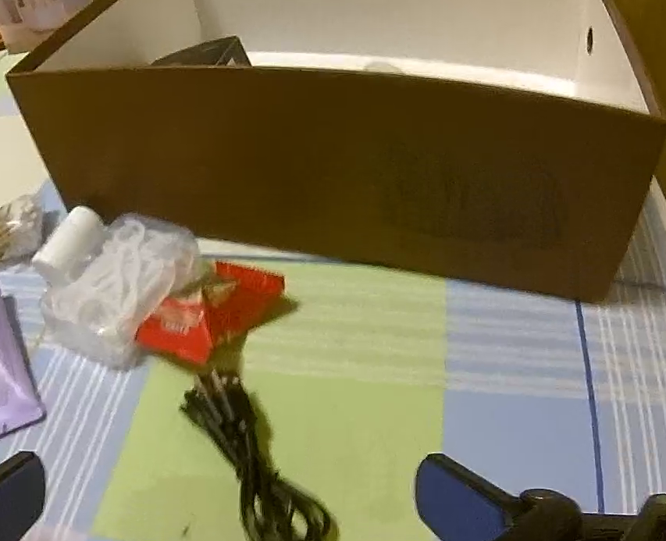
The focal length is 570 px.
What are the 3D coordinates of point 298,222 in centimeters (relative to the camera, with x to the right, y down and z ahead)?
(-1.8, -2.6, 31.9)

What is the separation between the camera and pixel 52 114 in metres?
0.297

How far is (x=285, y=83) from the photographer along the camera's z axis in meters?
0.252

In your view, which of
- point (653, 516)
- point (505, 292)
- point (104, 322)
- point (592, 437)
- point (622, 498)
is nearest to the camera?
point (653, 516)

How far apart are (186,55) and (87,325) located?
228 mm

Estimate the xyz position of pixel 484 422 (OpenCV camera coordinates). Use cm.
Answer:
(7.2, 6.9, 25.9)

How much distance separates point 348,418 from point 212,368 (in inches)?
2.90

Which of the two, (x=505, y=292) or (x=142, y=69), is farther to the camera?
(x=505, y=292)

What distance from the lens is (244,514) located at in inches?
8.92

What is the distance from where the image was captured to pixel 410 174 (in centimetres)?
27.4

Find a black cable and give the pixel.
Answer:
(258, 474)

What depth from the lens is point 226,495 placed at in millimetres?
237

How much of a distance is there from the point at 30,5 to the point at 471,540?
66.8 centimetres

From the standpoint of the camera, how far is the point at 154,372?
28.5 centimetres

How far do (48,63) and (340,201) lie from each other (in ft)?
0.660

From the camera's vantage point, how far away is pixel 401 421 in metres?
0.261

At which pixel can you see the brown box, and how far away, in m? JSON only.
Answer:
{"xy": [347, 169], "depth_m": 0.282}

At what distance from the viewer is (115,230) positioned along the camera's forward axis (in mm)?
326

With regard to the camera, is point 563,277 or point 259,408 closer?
point 259,408

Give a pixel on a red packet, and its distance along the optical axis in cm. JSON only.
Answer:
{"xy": [204, 310], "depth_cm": 27.4}
